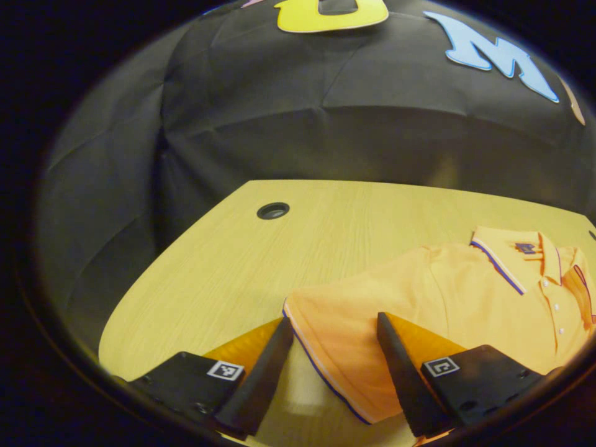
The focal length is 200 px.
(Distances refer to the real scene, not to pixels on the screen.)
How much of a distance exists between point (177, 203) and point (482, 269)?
0.96m

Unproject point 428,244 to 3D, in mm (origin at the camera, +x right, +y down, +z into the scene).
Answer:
(160, 30, 205)

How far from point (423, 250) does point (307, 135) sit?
0.38 metres

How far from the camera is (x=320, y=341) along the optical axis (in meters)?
0.13

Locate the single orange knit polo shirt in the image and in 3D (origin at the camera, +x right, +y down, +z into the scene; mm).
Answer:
[462, 297], at (150, 80, 125)

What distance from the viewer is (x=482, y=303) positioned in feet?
0.36

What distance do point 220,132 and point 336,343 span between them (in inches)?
24.21

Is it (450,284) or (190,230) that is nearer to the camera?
(450,284)

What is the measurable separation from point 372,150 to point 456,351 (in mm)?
425

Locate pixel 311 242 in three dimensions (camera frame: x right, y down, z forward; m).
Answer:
(0.016, 0.027, 0.246)

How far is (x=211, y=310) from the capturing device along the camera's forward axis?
0.535 ft

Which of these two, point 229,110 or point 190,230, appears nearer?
point 190,230

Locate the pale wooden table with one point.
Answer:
(215,272)

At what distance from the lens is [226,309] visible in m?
0.17

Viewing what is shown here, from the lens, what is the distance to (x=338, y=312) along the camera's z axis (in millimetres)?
150

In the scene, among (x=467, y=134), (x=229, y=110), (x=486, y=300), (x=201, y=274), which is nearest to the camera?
(x=486, y=300)

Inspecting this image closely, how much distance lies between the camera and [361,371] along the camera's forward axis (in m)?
0.10

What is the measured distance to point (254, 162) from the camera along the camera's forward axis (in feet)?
1.70

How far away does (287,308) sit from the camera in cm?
15.5
